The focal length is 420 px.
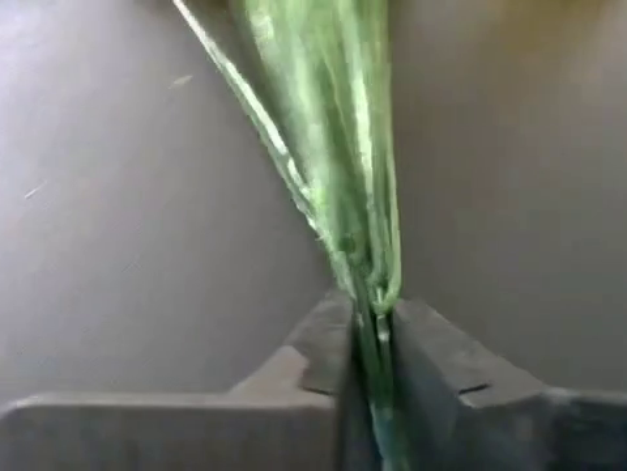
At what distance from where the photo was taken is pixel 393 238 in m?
0.102

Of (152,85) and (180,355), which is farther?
(152,85)

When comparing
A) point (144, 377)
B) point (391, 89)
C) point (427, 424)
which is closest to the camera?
point (427, 424)

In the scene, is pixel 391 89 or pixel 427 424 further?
pixel 391 89

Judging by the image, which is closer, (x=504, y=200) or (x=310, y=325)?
(x=310, y=325)

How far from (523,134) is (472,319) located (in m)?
0.053

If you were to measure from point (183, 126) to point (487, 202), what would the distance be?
82 millimetres

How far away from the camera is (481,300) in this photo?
9.6 cm

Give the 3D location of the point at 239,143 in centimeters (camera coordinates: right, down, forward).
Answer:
(-1.9, -2.4, 11.3)

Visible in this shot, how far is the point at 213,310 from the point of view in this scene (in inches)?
3.87

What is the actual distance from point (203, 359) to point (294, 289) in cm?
2.5

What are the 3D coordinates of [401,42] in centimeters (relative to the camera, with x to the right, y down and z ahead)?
(2.6, -5.6, 12.2)

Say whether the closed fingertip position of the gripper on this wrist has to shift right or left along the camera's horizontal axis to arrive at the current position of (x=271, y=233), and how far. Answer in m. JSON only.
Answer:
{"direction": "left", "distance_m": 0.025}

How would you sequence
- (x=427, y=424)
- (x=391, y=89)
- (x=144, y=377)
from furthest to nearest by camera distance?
(x=391, y=89) → (x=144, y=377) → (x=427, y=424)

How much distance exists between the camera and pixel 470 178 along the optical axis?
0.349ft

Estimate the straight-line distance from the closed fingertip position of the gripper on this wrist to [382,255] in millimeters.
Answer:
17

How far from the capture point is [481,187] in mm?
106

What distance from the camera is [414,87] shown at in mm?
116

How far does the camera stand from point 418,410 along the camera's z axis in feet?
0.255

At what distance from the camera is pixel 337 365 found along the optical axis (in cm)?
6.7

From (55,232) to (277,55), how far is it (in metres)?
0.073

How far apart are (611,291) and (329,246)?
0.222 feet

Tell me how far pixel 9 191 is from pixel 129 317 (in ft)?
0.156

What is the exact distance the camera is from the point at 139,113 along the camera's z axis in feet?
0.383

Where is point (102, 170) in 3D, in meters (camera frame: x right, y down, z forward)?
(-0.054, -0.017, 0.111)

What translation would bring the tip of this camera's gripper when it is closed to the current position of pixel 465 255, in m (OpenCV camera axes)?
(0.021, -0.015, -0.009)
